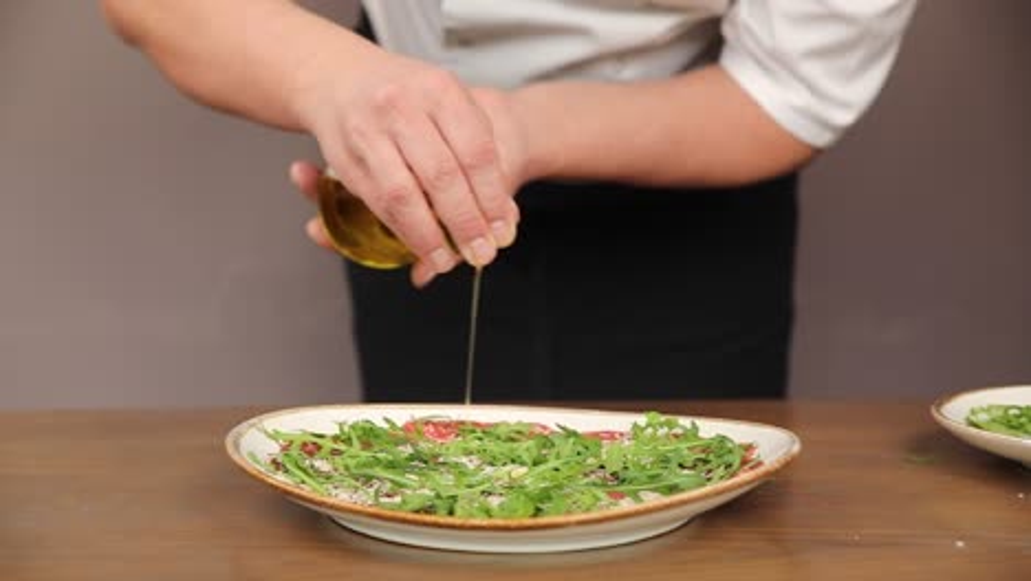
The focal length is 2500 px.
The overall length of the white plate @ <512, 529> works out to 0.28 m.
End to end, the food on plate @ <505, 465> spans about 0.27 m.
Taking depth into account, the food on plate @ <505, 465> and the white plate @ <512, 529> are 0.11 m apart.
